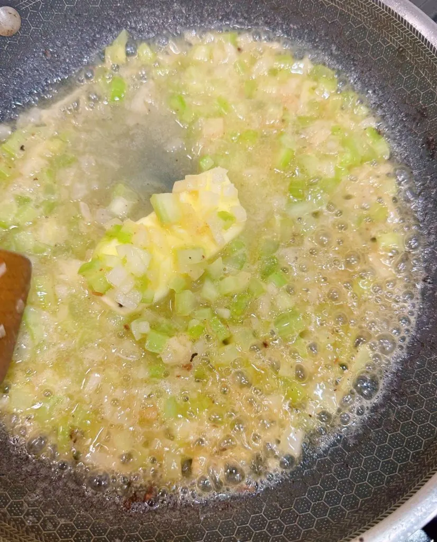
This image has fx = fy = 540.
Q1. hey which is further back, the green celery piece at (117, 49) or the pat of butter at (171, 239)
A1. The green celery piece

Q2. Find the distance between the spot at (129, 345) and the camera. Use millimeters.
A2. 205 mm

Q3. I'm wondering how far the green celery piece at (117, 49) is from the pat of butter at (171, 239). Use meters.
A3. 0.101 m

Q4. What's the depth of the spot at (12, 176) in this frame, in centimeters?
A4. 22.3 cm

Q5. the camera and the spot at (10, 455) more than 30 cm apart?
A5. No

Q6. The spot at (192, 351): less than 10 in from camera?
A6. Yes

